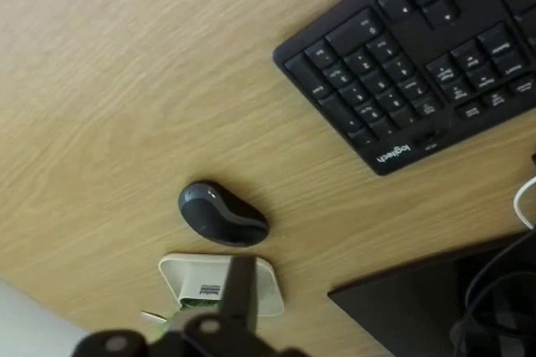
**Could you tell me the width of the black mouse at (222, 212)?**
roughly 5.4 centimeters

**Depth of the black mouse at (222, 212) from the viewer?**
Close to 51.6 centimeters.

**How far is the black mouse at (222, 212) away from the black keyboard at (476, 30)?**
approx 28.5 centimeters

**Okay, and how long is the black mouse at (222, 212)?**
9.7 centimeters, roughly.

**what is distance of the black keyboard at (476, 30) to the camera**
Depth: 34.6 centimeters.

